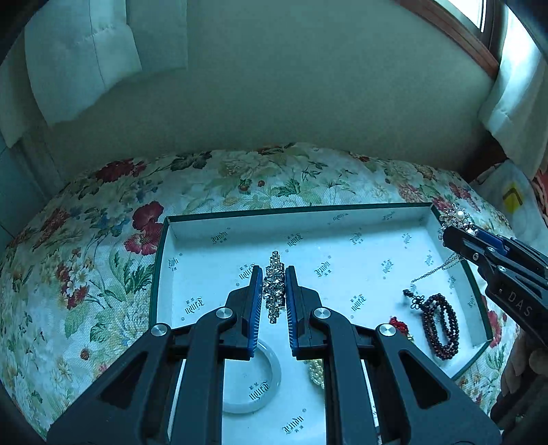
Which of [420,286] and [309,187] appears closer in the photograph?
[420,286]

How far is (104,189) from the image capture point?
271 mm

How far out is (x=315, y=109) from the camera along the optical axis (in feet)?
1.185

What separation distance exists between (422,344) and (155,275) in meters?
0.260

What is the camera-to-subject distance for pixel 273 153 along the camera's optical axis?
328mm

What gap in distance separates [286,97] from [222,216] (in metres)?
0.273

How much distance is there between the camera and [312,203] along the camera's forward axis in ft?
0.849

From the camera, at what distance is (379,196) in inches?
11.41

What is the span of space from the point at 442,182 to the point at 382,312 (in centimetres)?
40.2

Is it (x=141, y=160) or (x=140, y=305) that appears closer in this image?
(x=140, y=305)

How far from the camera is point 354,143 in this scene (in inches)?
16.77

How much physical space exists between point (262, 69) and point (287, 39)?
7.2 cm

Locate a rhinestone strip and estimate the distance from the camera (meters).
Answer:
[274, 288], 0.116 meters

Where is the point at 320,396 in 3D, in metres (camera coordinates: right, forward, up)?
(0.038, 0.123, -0.140)

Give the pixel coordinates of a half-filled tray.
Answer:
(161,274)

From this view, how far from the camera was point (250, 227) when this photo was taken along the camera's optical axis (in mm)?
207

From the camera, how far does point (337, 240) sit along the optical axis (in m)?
0.223

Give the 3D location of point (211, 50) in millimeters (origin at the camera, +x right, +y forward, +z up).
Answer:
(-101, 250, 278)

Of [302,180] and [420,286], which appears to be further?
[302,180]
